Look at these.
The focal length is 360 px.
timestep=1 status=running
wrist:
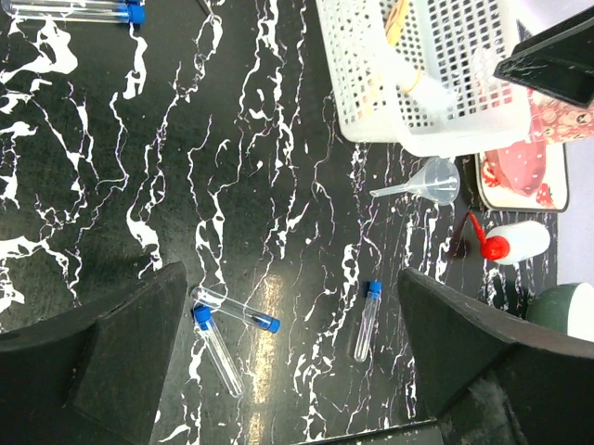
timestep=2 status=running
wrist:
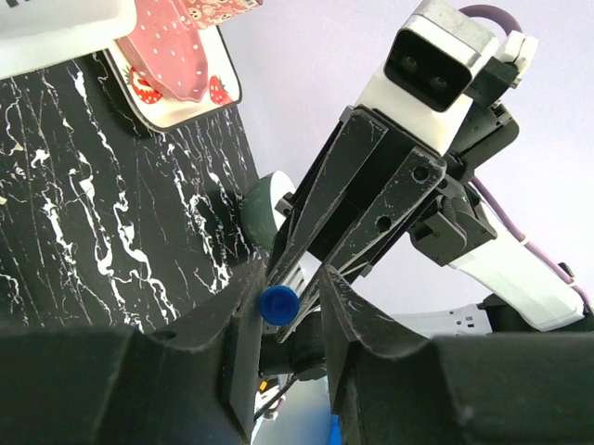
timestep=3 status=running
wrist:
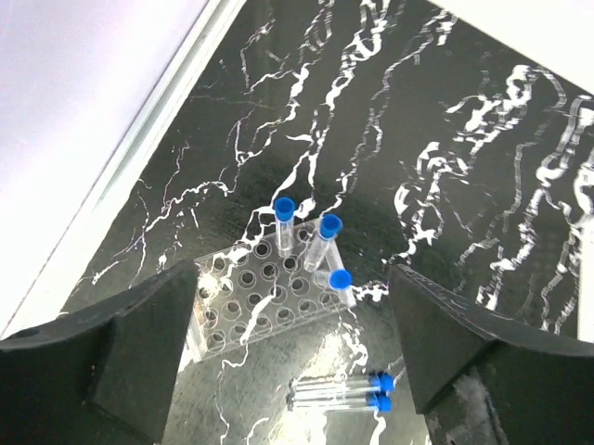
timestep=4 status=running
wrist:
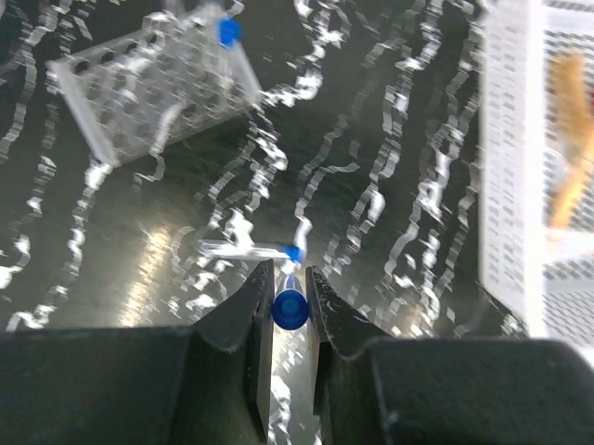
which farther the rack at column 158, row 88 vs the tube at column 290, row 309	rack
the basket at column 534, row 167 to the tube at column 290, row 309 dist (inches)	10.1
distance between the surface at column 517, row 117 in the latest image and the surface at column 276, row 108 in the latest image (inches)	8.1
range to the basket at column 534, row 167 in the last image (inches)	11.1
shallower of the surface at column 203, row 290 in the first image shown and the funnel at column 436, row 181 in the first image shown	surface at column 203, row 290 in the first image shown
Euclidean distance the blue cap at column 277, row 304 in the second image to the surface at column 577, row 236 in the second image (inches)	30.1
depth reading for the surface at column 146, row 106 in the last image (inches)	11.7
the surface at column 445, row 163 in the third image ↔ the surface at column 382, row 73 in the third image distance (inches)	4.1
